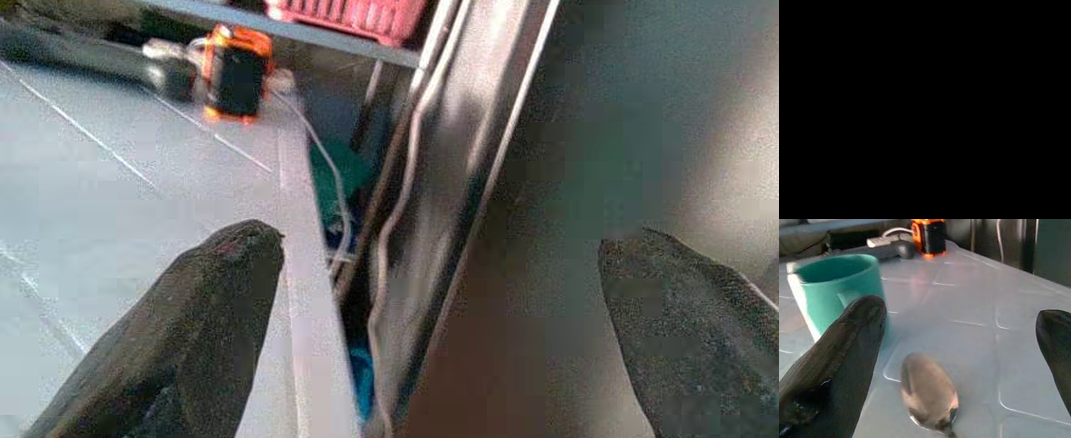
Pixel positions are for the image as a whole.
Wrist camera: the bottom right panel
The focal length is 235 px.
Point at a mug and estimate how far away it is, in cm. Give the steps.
Position in the image: (833, 287)
Edges: (797, 305), (879, 267)
Span in pixels = √((879 - 797)² + (305 - 267)²) = 90 px
Physical span ≈ 8.0 cm
Depth = focal length × physical span / span in pixels = 235 × 8.0 / 90 = 20.9 cm
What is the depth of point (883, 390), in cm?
20.6
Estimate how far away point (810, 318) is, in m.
0.214
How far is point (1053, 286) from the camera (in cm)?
37.4
